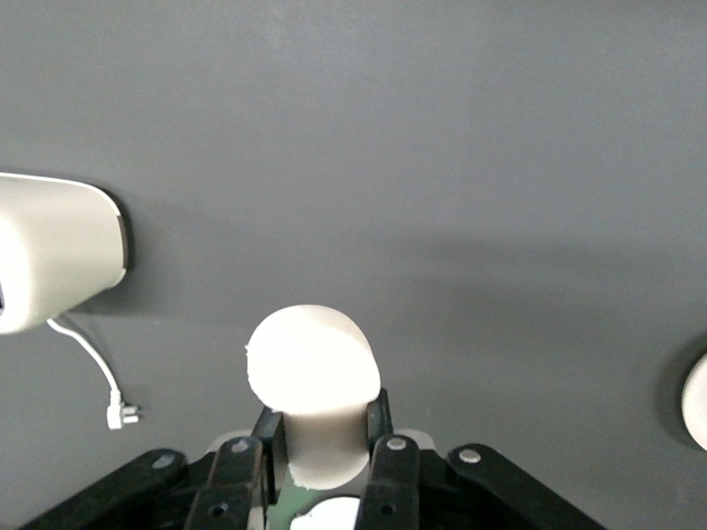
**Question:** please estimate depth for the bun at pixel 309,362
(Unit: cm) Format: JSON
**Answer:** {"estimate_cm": 15.7}

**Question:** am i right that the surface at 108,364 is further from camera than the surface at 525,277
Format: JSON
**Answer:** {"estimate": true}

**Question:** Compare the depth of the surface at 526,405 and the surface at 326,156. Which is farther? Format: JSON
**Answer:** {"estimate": "surface at 526,405"}

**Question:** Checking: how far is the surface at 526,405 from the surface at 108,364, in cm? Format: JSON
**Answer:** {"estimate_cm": 59.0}

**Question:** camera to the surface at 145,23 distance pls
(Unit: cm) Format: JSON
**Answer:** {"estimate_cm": 45.9}

